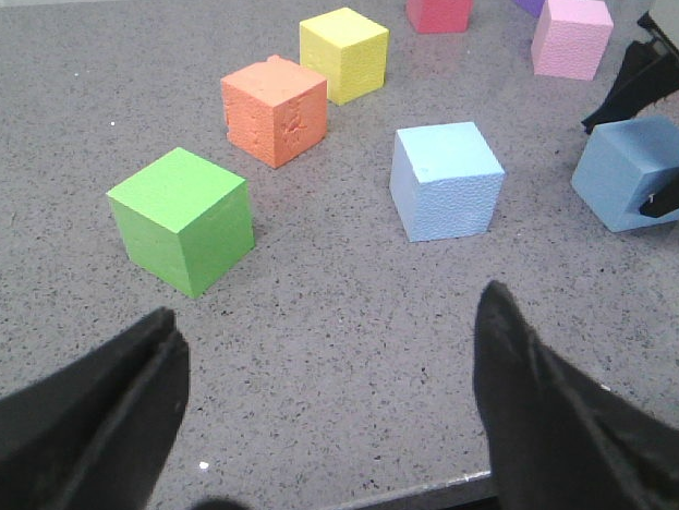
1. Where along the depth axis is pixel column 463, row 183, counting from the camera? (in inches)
13.9
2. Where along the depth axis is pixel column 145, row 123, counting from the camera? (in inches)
19.0
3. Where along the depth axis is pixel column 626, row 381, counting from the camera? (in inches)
12.5
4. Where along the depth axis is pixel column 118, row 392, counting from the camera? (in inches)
3.4
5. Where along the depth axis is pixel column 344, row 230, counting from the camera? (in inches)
15.6
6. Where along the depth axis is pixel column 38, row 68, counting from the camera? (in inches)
21.3
